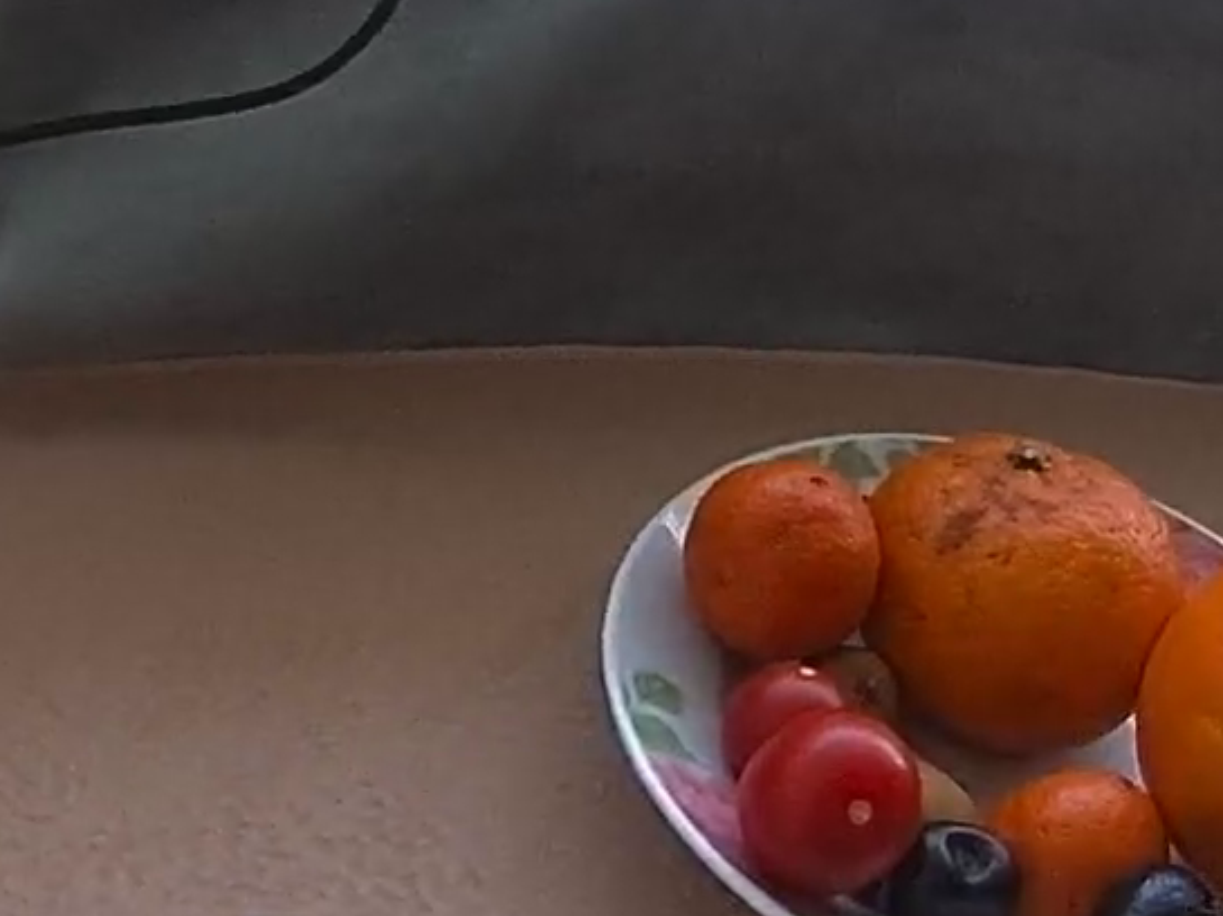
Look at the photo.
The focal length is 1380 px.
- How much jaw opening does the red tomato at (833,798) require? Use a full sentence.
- The red tomato at (833,798) has a width of 3.0 centimeters.
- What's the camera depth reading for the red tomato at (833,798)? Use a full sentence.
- The range from the camera to the red tomato at (833,798) is 21.8 centimeters.
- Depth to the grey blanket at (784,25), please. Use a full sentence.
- The distance between the lens and the grey blanket at (784,25) is 31.1 centimeters.
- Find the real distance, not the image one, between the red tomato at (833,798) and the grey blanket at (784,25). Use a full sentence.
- Between the red tomato at (833,798) and the grey blanket at (784,25), the distance is 19.6 centimeters.
